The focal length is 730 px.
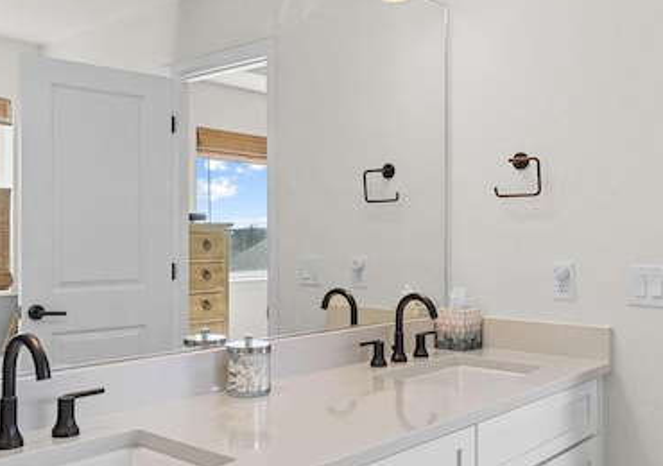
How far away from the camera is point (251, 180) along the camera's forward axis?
203 centimetres

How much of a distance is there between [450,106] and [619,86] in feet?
1.88

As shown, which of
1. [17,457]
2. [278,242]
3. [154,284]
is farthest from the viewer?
[278,242]

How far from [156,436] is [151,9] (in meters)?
0.99

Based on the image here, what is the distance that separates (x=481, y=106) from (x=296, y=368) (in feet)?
3.50

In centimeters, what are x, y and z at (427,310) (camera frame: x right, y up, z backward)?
(33, -27, -246)

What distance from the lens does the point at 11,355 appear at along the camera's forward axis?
1.32 m

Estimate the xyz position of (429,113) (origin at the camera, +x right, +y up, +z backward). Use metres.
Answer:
(0.33, 0.40, -2.48)

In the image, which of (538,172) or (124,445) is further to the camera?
(538,172)

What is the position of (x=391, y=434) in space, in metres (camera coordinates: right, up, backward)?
(0.12, -0.39, -1.38)

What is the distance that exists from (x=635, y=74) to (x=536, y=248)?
58 centimetres

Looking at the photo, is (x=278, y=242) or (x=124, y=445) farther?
(x=278, y=242)

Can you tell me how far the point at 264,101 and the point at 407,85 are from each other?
60 cm

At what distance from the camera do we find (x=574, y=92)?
2.21m

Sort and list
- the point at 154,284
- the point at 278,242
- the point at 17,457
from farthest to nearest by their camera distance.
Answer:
the point at 278,242 → the point at 154,284 → the point at 17,457

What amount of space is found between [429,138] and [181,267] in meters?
1.04

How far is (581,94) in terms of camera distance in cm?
219

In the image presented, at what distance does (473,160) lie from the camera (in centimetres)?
244

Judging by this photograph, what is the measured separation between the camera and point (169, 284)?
1792 millimetres

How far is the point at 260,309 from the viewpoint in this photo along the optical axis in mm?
2024

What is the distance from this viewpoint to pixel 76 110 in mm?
1615

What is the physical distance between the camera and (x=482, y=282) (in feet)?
7.93

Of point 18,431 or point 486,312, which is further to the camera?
point 486,312
